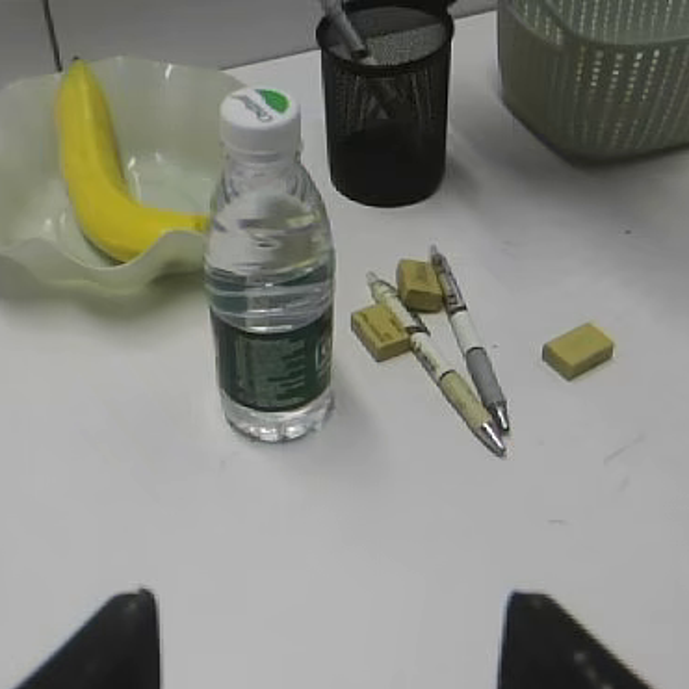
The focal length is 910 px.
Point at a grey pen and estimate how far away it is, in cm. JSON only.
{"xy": [468, 342], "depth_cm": 50.0}
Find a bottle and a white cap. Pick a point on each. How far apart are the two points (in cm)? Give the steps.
Bottle: at (272, 255), depth ≈ 37.2 cm
White cap: at (259, 116), depth ≈ 34.3 cm
Difference in the image plane ≈ 4.7 cm
Depth difference = 37.2 - 34.3 = 2.9 cm
Total distance = √(difference in the image plane² + depth difference²) = √(4.7² + 2.9²) = 5.5 cm
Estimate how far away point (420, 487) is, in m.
0.435
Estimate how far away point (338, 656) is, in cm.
37.7
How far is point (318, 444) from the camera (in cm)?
45.4
